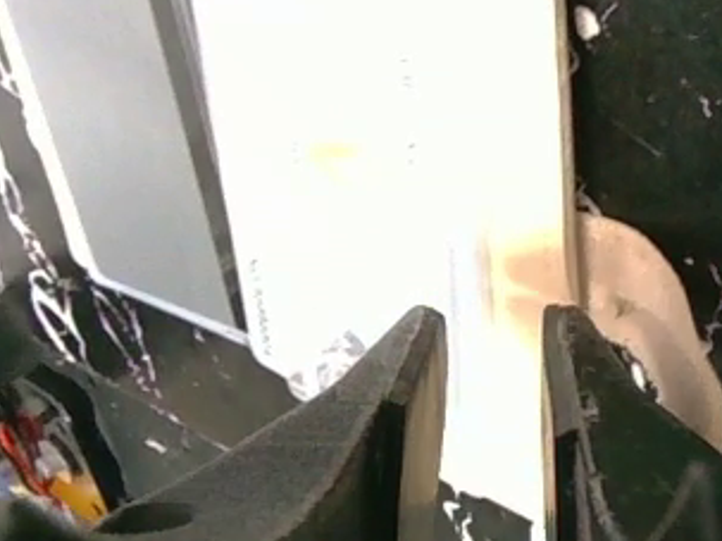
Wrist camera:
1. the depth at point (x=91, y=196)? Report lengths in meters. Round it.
about 0.24 meters
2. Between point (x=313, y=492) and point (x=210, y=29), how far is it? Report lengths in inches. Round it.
about 5 inches
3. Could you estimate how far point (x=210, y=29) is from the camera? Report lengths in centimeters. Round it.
about 19 centimeters
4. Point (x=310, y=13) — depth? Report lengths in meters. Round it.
about 0.17 meters
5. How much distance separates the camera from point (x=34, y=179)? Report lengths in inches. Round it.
about 12 inches
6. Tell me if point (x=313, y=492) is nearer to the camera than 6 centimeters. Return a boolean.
false
